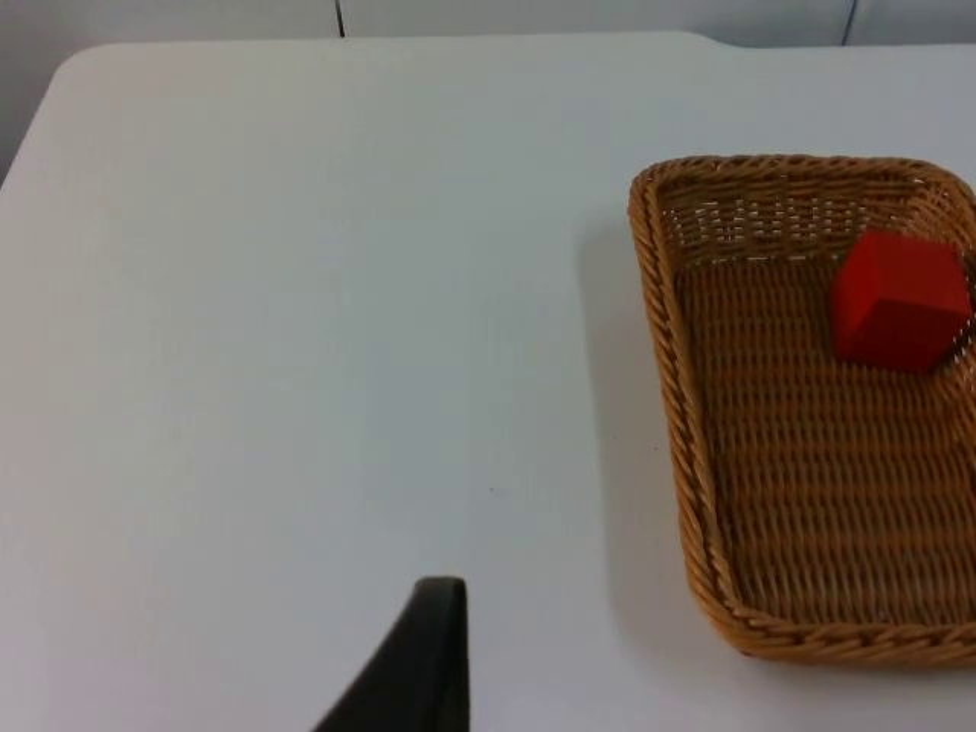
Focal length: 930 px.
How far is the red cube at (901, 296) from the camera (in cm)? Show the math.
Actual size ≈ 6.7 cm
Opposite edges: (888, 368), (913, 238)
Apparent size = sqrt((913 - 888)^2 + (368 - 238)^2) = 132 px
Depth = focal length * actual size / apparent size = 930 * 6.7 / 132 = 47.2 cm
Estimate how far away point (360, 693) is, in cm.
11.9
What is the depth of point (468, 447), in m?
0.477
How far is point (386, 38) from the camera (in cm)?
72.1
